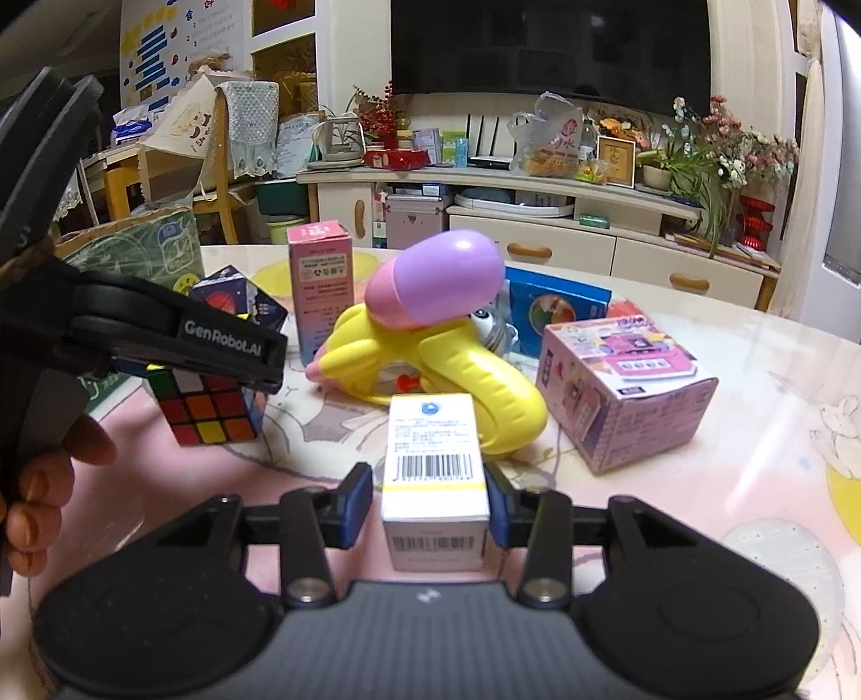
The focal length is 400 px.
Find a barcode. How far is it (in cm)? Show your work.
Location: (414, 467)
Endpoints: (397, 468), (472, 467)
Size in the image = √((472 − 397)² + (468 − 467)²) = 75 px
Physical size ≈ 2.0 cm
Depth = focal length × physical size / size in the image = 400 × 2.0 / 75 = 10.7 cm
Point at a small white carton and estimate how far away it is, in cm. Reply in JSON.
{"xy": [435, 511], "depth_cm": 9.7}
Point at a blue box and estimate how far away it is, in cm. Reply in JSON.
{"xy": [533, 300], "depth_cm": 23.3}
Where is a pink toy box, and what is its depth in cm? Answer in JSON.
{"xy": [623, 390], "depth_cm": 15.1}
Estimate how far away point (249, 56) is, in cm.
131.8
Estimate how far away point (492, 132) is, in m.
1.280
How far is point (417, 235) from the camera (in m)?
1.270
